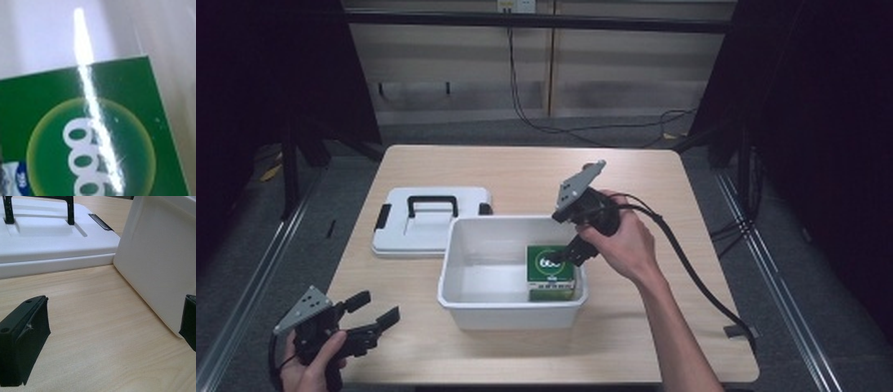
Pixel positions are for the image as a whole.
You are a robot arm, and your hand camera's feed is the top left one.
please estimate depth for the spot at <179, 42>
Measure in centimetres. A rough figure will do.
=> 23
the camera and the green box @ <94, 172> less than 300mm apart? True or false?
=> True
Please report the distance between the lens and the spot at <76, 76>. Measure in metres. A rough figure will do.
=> 0.18
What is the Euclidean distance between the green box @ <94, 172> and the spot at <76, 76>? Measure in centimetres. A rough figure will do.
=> 4
